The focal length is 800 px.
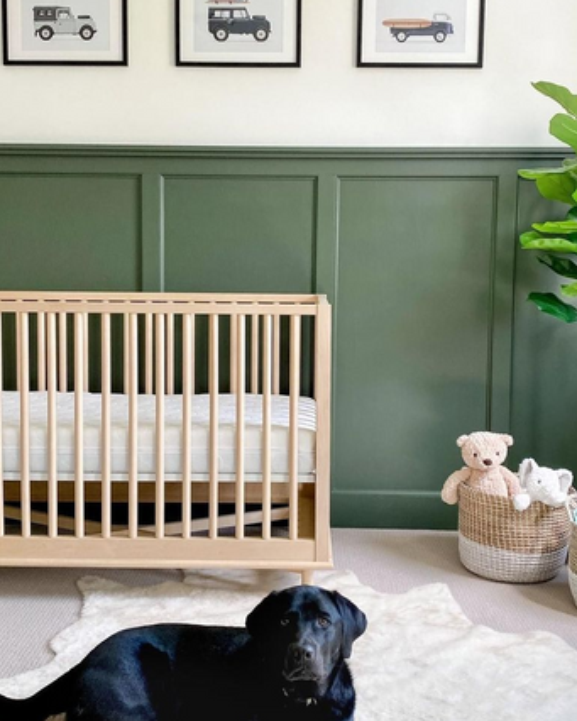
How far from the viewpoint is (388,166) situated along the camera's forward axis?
9.45 ft

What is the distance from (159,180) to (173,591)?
145cm

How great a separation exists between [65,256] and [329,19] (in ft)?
4.20

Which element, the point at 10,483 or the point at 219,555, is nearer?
the point at 219,555

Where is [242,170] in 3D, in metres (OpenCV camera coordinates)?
(-0.16, -0.69, 2.90)

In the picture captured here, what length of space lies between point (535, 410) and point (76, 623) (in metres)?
1.77

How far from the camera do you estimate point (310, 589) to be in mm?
1448

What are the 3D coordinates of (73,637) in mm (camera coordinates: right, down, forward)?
(-534, 688, 1997)

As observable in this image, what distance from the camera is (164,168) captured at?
2.90 meters

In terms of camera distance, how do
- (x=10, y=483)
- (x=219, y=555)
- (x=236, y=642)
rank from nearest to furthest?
(x=236, y=642) → (x=219, y=555) → (x=10, y=483)

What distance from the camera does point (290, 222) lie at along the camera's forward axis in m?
2.93

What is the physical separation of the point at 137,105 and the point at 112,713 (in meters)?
2.14

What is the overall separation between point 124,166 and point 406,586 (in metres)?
1.74

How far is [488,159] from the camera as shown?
2.86 metres

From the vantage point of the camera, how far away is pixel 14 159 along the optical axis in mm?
2910

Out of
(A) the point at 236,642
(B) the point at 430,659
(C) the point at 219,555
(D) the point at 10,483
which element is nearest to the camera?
(A) the point at 236,642

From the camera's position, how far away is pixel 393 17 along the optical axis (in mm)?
2849

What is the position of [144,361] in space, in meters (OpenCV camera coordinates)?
(-0.53, 0.00, 2.98)

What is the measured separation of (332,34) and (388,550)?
1.83 meters

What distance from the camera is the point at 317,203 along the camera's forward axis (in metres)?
2.90

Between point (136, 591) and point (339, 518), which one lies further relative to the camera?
point (339, 518)

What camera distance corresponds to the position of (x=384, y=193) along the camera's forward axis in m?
2.90

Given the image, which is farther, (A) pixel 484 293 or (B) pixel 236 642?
(A) pixel 484 293
